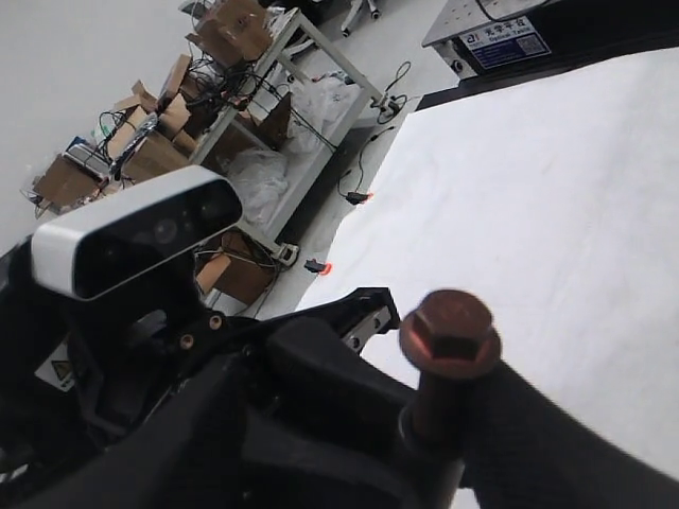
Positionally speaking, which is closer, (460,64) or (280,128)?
(460,64)

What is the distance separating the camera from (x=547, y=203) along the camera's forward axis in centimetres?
47.7

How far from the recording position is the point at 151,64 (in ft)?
10.375

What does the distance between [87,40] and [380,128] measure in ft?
6.520

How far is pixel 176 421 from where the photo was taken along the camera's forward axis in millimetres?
87

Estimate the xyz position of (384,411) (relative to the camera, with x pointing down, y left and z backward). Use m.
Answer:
(0.048, -0.010, -0.139)

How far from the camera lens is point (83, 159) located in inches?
109.29

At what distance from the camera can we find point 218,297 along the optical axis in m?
2.278

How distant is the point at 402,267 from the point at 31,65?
3.132m

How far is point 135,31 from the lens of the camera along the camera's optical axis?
3.086m

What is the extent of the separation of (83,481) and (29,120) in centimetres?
347.3

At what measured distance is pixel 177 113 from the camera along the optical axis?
1938mm

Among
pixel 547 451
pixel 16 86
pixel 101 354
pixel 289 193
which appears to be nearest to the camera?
pixel 547 451

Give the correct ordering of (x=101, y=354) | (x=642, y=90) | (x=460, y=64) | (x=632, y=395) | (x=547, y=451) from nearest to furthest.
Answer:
(x=547, y=451)
(x=101, y=354)
(x=632, y=395)
(x=642, y=90)
(x=460, y=64)

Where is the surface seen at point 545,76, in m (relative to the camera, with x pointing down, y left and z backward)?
(-0.179, -0.230, -0.607)

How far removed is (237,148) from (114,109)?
617 millimetres

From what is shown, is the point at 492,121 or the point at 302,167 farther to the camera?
the point at 302,167

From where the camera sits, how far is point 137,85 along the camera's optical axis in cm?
251.1

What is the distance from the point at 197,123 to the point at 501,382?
2.015 meters

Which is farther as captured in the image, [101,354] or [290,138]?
[290,138]

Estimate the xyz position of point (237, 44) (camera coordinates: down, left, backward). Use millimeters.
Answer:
(-681, 398, -1902)

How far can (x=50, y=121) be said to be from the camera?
3.025m

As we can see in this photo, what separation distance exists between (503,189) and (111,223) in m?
0.439
